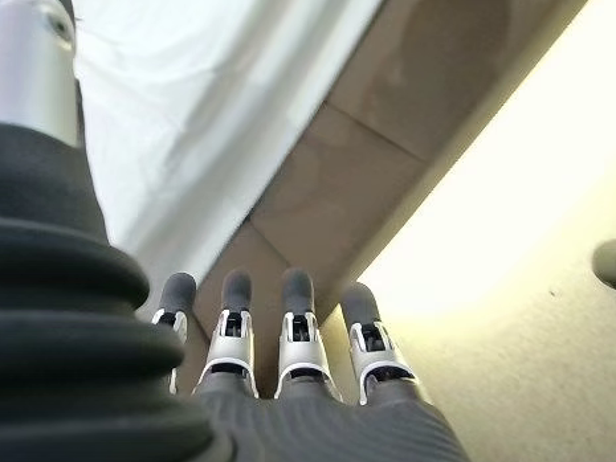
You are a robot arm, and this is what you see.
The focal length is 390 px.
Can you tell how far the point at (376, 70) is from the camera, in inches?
21.5in.
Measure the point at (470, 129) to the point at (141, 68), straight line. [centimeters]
Roughly 45.7cm.
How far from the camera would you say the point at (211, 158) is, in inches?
Maybe 21.7in.
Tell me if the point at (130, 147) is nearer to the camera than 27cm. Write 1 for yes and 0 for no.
0
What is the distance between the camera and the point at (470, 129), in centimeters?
I'd estimate 51.2cm.
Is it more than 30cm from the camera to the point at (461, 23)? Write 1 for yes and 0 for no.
1
